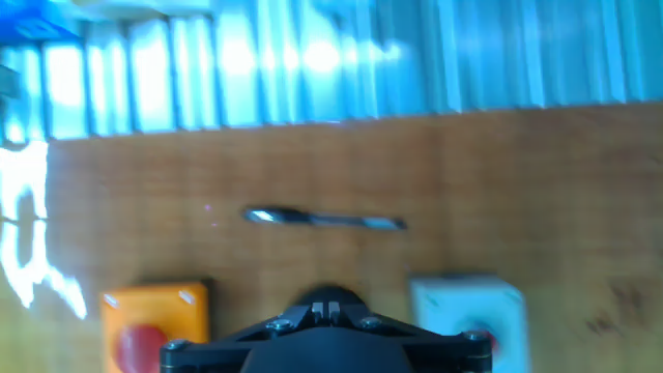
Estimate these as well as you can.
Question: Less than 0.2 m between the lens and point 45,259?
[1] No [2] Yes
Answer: [1]

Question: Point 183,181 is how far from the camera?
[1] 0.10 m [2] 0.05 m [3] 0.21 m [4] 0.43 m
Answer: [4]

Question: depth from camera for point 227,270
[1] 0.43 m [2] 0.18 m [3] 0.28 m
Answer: [1]

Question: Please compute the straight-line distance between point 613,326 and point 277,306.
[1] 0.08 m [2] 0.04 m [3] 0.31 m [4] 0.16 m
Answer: [3]

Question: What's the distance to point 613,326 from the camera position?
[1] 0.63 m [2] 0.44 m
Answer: [2]

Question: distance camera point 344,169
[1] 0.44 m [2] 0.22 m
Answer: [1]

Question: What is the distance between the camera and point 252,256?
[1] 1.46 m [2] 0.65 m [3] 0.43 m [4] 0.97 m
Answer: [3]

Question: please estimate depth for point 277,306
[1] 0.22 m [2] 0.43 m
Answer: [2]

